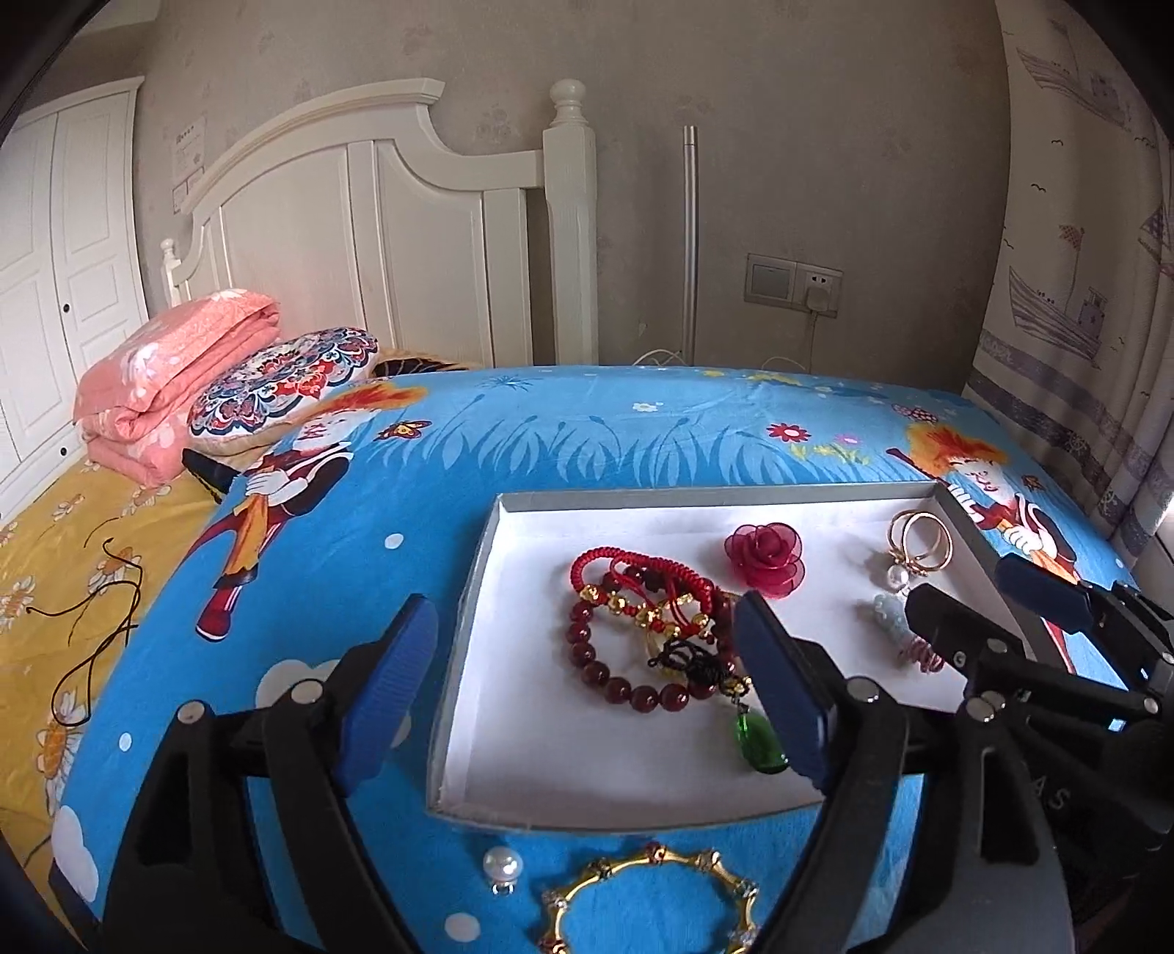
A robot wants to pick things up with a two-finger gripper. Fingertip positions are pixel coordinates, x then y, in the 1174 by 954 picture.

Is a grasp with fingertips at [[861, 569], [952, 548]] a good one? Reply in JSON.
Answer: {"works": true}

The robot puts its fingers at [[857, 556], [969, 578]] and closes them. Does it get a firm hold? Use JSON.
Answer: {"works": true}

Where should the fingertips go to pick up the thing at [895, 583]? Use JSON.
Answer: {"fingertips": [[859, 524], [964, 587]]}

